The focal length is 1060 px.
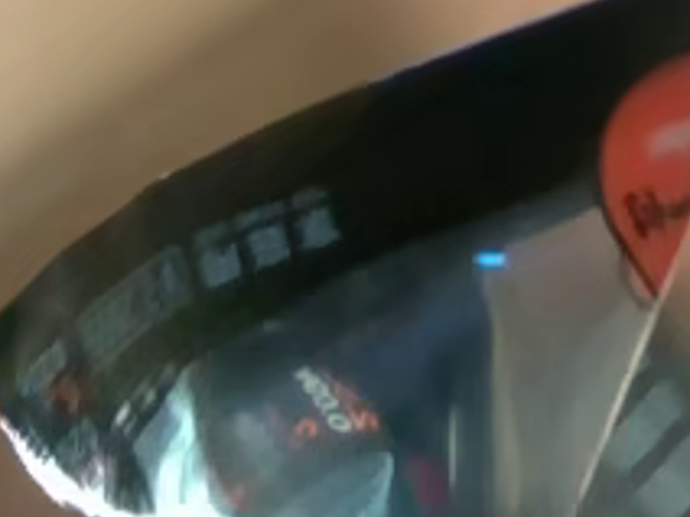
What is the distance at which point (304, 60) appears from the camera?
89.0cm

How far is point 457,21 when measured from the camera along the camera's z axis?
628 mm

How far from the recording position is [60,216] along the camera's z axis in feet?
2.927

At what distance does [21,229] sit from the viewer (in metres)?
0.893

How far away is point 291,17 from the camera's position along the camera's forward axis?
89.2 cm

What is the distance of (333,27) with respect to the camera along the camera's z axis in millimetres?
892

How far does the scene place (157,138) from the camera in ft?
2.920

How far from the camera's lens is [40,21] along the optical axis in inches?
25.80
